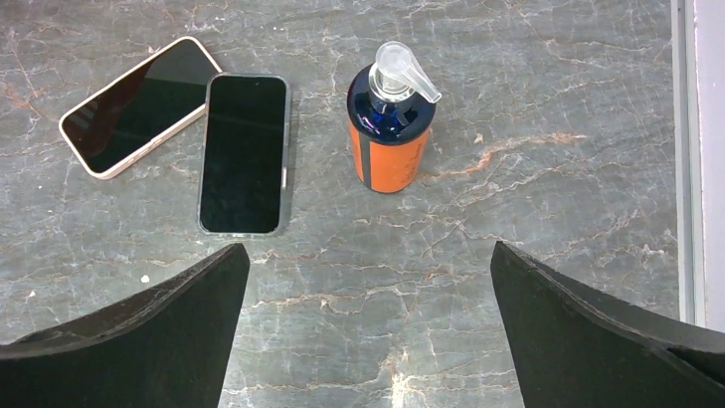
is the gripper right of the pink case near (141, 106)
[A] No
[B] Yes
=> [B]
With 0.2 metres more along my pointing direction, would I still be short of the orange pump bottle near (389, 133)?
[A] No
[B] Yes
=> [A]
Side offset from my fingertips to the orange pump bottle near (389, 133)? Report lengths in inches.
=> right by 0.5 inches
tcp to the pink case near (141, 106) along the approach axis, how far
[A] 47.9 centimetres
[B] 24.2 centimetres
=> [B]
